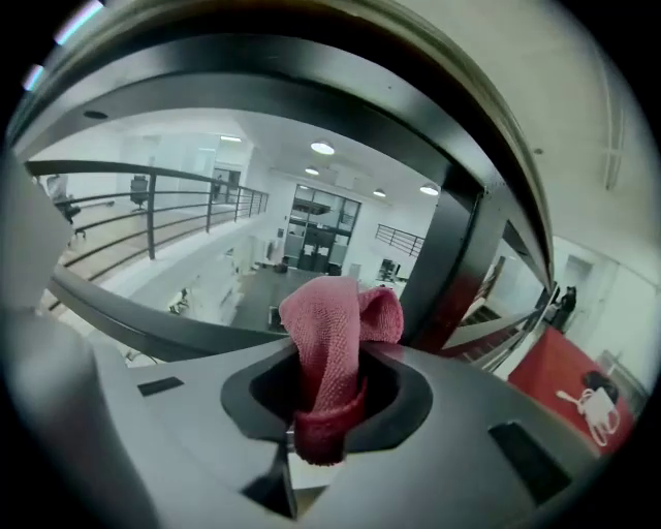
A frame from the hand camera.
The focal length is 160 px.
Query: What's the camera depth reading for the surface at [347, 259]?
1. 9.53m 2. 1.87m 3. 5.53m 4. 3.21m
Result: 1. 9.53m
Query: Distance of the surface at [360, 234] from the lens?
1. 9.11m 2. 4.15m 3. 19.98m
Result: 1. 9.11m
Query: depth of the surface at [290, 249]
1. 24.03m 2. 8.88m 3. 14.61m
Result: 2. 8.88m
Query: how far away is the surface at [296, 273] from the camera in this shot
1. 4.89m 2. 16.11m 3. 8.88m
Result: 3. 8.88m
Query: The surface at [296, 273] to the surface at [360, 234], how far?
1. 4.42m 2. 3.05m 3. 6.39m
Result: 1. 4.42m
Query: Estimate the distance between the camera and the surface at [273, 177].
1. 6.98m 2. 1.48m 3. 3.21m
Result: 1. 6.98m
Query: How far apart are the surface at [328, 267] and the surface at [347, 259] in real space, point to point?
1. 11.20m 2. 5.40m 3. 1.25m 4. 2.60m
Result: 3. 1.25m
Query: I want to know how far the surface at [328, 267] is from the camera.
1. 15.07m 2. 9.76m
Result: 2. 9.76m
